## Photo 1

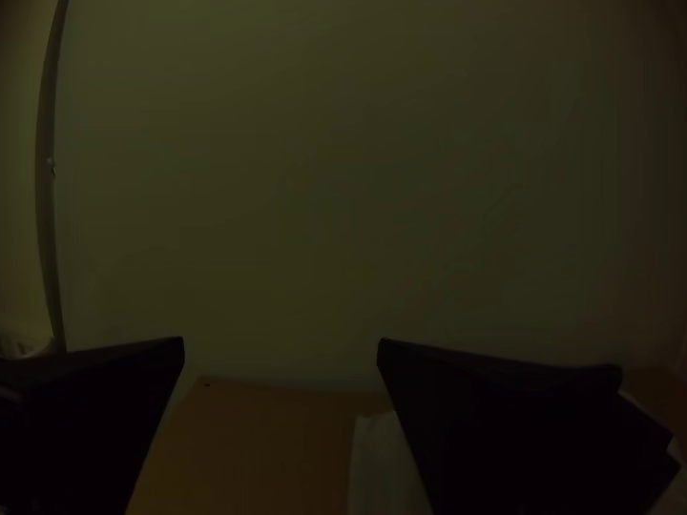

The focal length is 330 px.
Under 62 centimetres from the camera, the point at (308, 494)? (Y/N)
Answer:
Y.
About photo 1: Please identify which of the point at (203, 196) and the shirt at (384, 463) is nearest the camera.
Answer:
The shirt at (384, 463).
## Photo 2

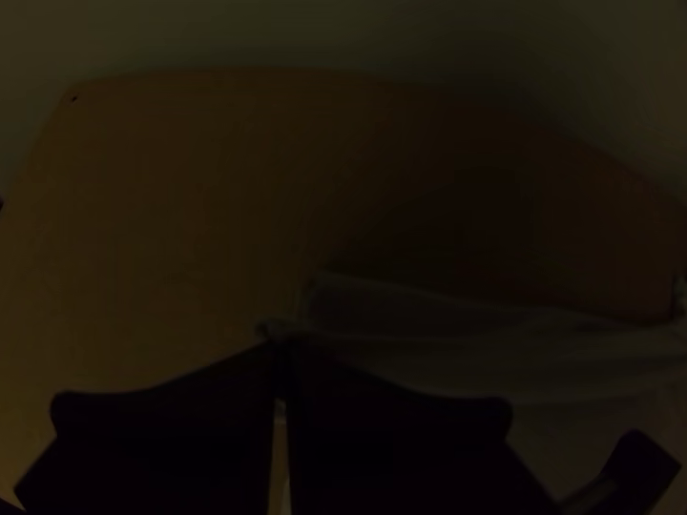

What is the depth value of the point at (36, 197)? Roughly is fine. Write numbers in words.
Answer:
Seventeen centimetres.
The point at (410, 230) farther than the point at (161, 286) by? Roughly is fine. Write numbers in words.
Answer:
Four centimetres.
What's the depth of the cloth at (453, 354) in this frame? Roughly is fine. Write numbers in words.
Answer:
Sixteen centimetres.
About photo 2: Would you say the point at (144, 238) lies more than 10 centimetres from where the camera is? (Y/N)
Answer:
Y.
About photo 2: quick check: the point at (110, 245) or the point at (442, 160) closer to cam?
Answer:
The point at (110, 245).
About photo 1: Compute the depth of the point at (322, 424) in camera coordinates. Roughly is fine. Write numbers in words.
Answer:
Forty-five centimetres.
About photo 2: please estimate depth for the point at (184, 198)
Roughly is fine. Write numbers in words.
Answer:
Nineteen centimetres.
